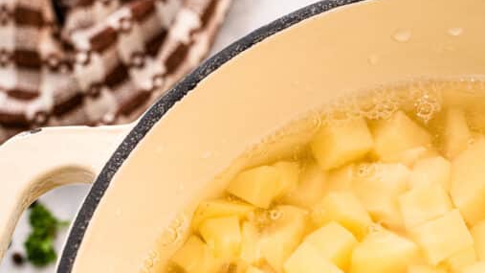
the green herb distance from viewpoint - 70.4 cm
point (98,90) distance from viewpoint - 73.4 cm
true distance the green herb at (42,236) to point (327,122) - 15.3 cm
point (448,15) depth value - 59.1 cm
